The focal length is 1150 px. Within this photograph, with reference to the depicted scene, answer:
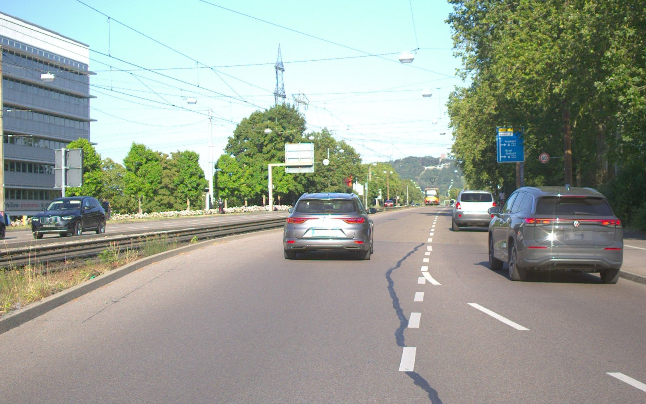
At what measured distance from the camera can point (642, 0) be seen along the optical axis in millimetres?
34352

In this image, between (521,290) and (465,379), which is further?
(521,290)

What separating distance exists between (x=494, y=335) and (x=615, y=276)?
7.45 meters

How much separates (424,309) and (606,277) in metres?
5.30

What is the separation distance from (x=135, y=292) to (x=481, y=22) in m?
49.0

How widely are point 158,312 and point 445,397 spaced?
619 centimetres

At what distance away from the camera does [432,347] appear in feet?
36.6

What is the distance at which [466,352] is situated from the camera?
1084cm

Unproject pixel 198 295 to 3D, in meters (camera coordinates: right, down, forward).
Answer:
(-1.72, 1.37, 16.24)

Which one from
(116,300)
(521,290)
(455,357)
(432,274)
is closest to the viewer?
(455,357)

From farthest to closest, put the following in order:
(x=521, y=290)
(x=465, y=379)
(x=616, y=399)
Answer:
(x=521, y=290) > (x=465, y=379) > (x=616, y=399)

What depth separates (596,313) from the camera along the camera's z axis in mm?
14545

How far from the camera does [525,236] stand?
19.2m

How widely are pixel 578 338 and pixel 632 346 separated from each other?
798 mm

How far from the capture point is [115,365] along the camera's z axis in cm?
980

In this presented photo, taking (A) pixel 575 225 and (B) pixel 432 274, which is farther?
(B) pixel 432 274

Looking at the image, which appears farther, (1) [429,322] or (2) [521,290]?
(2) [521,290]

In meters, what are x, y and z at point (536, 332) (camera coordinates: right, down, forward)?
(2.34, 1.45, 12.51)

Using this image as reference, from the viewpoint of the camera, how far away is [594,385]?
360 inches

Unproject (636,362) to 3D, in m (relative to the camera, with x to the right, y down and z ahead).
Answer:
(2.86, 1.48, 10.46)

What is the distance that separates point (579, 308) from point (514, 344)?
4.01m

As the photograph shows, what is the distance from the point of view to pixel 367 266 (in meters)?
22.3

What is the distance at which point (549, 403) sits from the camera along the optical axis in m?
8.29
